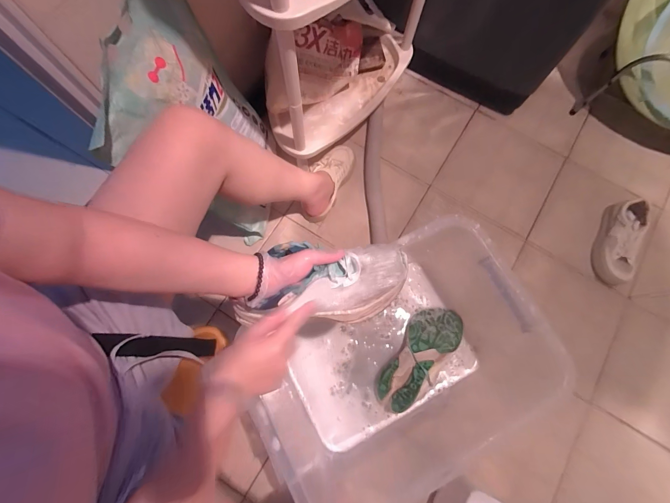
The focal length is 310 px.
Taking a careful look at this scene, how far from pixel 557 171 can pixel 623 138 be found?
0.839ft

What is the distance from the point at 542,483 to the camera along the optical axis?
2.329 feet

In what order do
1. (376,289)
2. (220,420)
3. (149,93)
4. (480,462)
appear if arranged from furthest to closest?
1. (480,462)
2. (149,93)
3. (376,289)
4. (220,420)

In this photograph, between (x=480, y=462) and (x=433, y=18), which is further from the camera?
(x=433, y=18)

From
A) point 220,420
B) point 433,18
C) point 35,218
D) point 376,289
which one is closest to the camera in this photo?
point 35,218

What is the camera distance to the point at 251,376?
374 mm

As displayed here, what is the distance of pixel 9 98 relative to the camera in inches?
40.46

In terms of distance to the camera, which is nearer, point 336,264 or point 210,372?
point 210,372

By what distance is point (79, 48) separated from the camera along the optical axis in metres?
0.49

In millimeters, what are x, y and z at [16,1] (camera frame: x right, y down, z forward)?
(-427, -335, 422)

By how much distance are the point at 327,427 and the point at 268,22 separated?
0.76 metres

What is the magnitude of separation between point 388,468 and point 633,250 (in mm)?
817

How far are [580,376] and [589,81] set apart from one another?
1.03 meters

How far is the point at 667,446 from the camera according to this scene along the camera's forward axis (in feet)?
2.42

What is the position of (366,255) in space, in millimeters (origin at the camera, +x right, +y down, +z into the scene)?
(46, 6, 456)

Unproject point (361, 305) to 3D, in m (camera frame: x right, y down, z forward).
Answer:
(0.038, 0.078, 0.454)

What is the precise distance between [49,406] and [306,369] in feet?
1.79

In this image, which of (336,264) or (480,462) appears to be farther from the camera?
(480,462)

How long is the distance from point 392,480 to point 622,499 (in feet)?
1.73

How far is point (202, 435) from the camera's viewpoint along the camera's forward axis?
33.8 centimetres

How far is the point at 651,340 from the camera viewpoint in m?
0.76

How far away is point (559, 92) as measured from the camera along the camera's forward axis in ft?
3.15

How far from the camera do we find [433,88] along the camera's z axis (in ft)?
3.06
